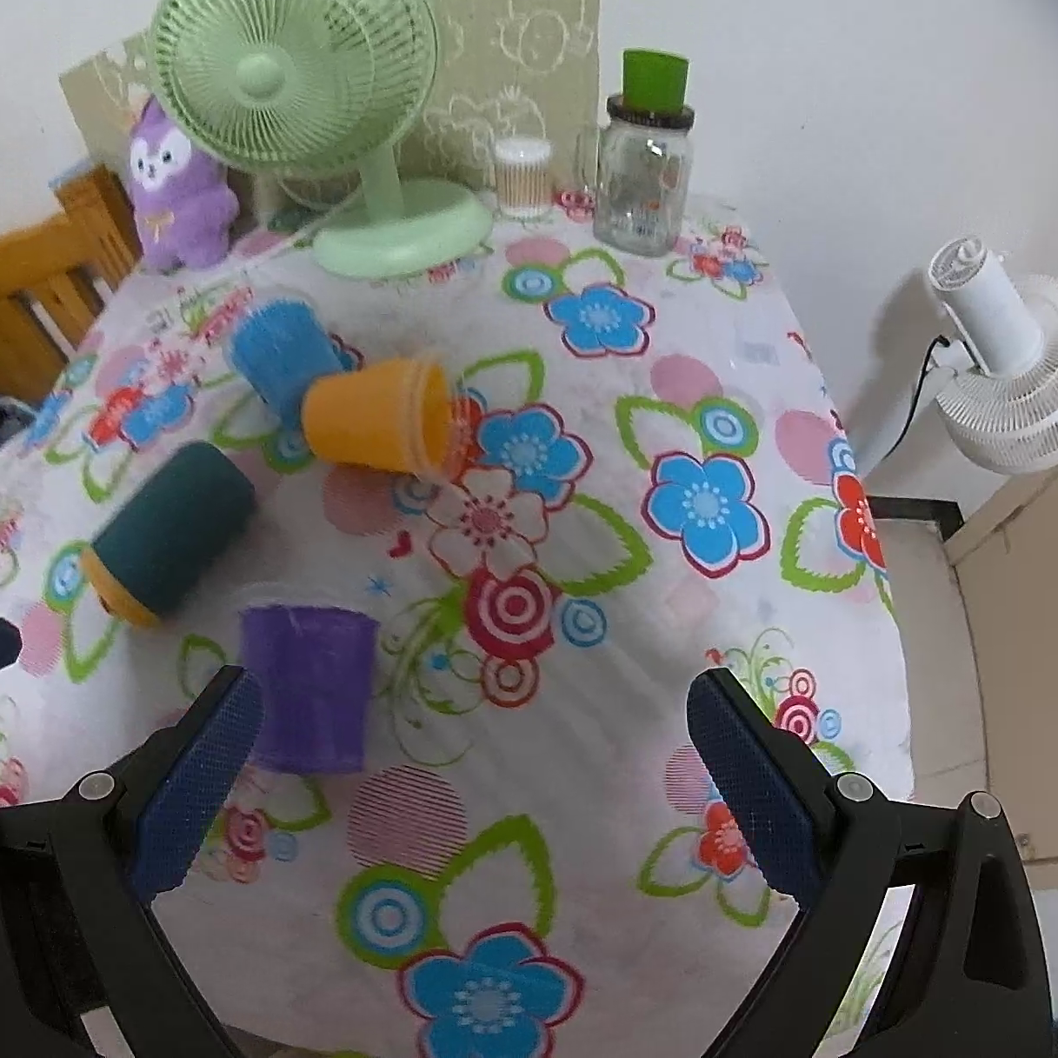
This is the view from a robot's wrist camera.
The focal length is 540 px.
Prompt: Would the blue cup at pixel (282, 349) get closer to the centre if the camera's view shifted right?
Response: no

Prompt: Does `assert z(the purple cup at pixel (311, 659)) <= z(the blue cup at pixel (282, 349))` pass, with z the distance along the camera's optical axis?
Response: yes

